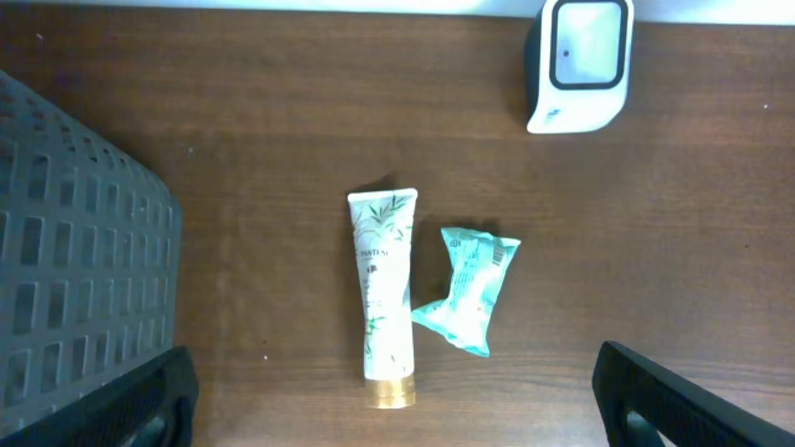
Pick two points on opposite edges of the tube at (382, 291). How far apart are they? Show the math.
True size ≈ 21.0 cm
Endpoints: (382, 191), (382, 407)
Size in the image = 407 − 191 = 216 px
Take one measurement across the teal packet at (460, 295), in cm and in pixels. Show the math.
True size ≈ 11.2 cm
Endpoints: (448, 340), (478, 231)
Size in the image = √((478 − 448)² + (340 − 231)²) = 113 px
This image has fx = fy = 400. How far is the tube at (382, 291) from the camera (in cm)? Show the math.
Depth = focal length × true size ÷ size in the image = 400 × 21.0 ÷ 216 = 38.9 cm
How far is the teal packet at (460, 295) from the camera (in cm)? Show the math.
Depth = focal length × true size ÷ size in the image = 400 × 11.2 ÷ 113 = 39.6 cm
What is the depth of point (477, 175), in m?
0.449
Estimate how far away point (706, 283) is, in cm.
43.9
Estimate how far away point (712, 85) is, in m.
0.467
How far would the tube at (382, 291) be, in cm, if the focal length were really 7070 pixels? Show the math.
Depth = focal length × true size ÷ size in the image = 7070 × 21.0 ÷ 216 = 687.4 cm
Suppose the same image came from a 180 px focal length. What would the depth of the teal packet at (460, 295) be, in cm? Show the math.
Depth = focal length × true size ÷ size in the image = 180 × 11.2 ÷ 113 = 17.8 cm
